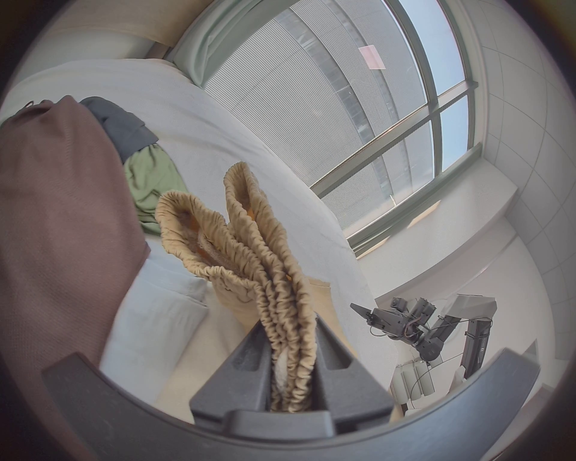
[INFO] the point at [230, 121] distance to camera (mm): 659
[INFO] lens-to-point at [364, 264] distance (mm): 2015
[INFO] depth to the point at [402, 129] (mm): 1081
